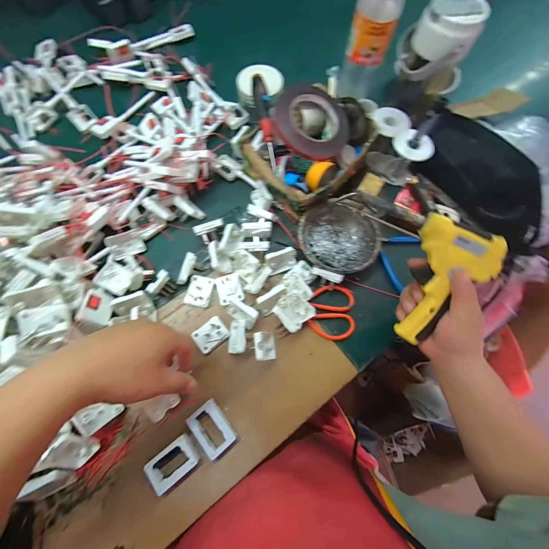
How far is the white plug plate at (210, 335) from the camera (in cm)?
37.2
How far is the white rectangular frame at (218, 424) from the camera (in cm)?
33.7
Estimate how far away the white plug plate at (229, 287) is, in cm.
39.7
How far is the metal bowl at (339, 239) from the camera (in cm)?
41.4
